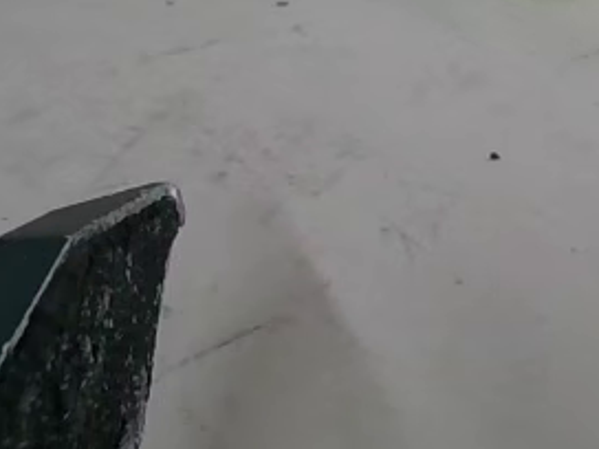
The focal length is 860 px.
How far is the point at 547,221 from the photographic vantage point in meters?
0.133

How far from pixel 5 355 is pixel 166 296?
56 mm

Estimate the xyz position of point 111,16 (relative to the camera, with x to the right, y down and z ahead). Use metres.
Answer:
(-0.034, -0.038, 0.160)

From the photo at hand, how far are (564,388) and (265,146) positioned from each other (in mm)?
60

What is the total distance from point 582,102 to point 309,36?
5.2 cm

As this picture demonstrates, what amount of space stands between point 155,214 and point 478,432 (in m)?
0.049

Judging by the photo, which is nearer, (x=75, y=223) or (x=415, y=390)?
(x=75, y=223)

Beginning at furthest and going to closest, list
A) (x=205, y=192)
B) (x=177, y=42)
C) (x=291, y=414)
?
(x=177, y=42) > (x=205, y=192) > (x=291, y=414)

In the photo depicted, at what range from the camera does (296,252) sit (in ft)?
0.417

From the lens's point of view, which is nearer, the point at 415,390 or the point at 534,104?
the point at 415,390

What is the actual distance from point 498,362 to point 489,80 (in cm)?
6.0

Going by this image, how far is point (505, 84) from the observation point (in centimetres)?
15.4

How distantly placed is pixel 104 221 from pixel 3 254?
1.2 centimetres

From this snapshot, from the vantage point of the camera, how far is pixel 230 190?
0.134 m

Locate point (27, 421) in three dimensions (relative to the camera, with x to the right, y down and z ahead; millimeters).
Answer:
(-20, 15, 68)

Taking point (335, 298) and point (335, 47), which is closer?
point (335, 298)

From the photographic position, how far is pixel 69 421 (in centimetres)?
7.5

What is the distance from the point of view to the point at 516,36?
0.164 meters

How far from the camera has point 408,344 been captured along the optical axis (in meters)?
0.118

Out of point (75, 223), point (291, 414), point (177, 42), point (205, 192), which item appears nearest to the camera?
point (75, 223)

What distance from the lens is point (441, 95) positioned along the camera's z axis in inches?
5.95

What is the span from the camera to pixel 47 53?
0.498 feet

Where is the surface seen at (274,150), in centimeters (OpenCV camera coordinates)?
(-0.4, -1.2, 14.0)
